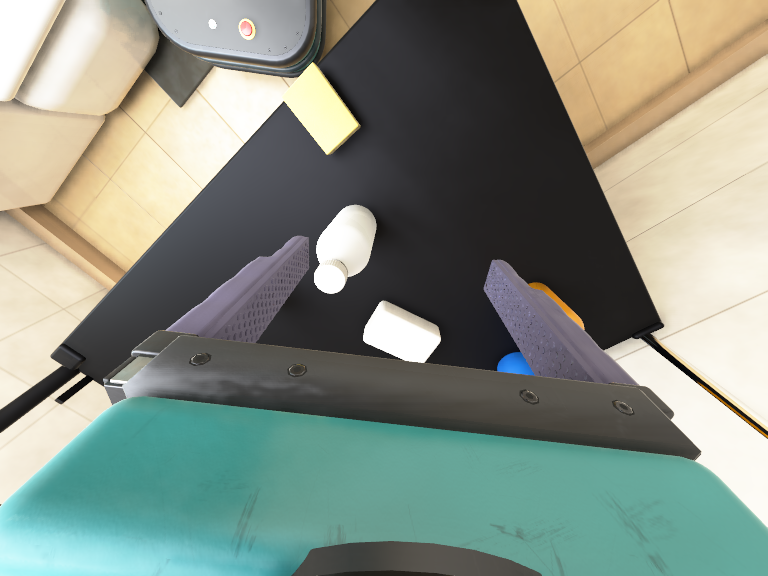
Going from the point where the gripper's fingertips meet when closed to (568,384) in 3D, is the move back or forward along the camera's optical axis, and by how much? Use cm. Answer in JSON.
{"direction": "back", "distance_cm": 12.9}

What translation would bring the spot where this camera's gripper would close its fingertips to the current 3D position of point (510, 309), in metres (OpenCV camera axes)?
(0.062, 0.030, -0.043)

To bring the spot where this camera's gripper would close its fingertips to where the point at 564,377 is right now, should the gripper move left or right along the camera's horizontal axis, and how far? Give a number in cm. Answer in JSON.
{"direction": "right", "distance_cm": 6.0}

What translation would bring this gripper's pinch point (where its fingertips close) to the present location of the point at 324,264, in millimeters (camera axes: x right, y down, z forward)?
(-69, -6, 76)

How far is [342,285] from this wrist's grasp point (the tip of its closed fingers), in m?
0.099

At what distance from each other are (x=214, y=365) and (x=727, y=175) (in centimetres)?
112.1

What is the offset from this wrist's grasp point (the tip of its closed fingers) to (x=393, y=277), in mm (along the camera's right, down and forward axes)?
(7, -2, 318)

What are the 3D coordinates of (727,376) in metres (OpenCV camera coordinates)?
(0.514, 0.132, 0.431)

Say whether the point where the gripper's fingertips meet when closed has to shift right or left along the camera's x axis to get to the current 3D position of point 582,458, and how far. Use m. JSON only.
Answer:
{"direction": "right", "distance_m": 0.029}

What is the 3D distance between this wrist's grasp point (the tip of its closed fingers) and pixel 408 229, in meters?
0.291

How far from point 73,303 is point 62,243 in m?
0.303

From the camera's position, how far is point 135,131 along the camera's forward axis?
1.222 metres

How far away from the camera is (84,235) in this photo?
1.441 meters

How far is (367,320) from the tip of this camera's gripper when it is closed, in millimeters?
373

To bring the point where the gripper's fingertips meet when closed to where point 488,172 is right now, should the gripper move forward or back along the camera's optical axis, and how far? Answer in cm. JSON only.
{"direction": "forward", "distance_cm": 23.4}

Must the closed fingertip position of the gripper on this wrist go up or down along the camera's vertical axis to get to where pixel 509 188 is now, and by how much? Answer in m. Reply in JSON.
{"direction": "up", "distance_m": 0.138}

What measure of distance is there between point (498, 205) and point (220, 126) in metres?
1.260

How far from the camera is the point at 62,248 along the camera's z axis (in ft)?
4.522

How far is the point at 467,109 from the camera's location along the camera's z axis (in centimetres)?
40.6

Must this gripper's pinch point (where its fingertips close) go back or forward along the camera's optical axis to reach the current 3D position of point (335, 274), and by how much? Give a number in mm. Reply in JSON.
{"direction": "forward", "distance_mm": 78}
